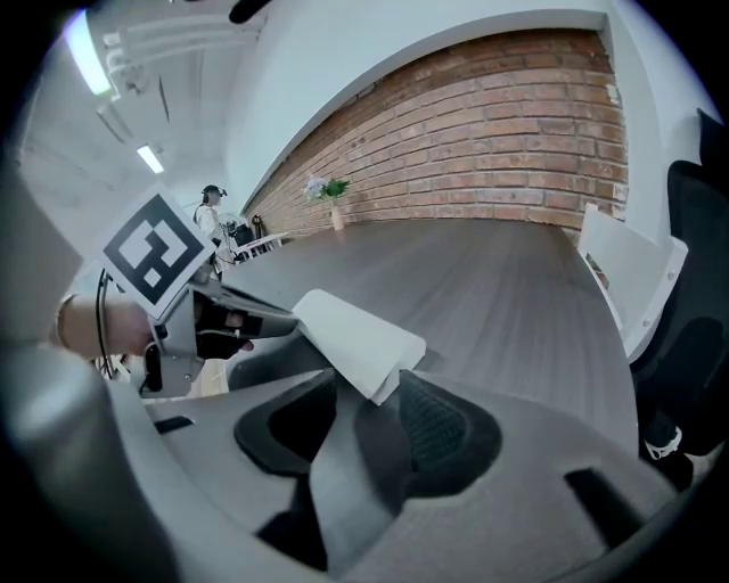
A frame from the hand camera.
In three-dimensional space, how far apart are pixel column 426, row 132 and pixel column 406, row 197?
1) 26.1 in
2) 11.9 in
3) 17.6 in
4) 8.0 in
2
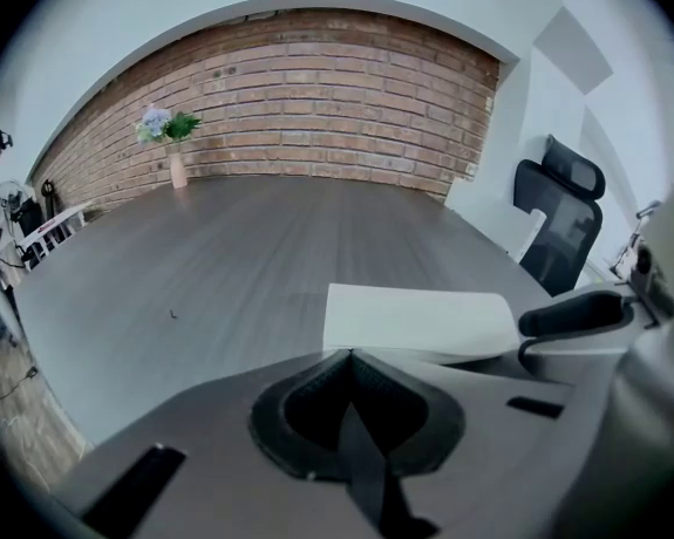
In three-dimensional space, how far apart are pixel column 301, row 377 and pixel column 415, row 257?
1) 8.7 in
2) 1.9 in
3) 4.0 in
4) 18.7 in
1
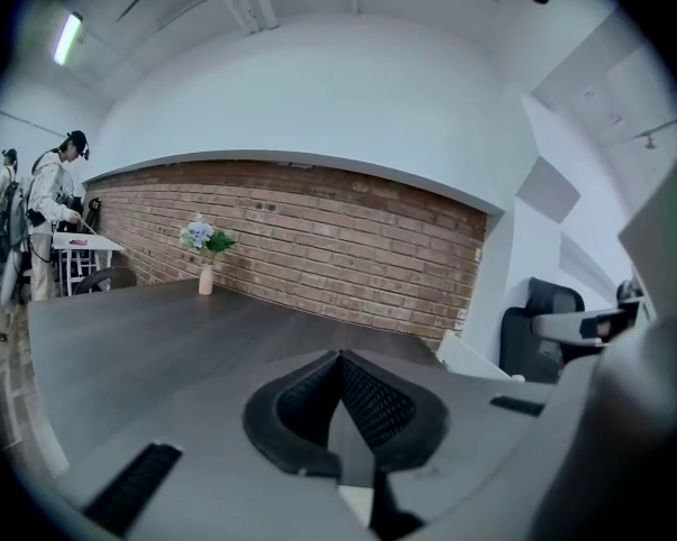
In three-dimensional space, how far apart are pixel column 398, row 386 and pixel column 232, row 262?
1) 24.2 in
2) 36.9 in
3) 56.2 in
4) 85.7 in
2
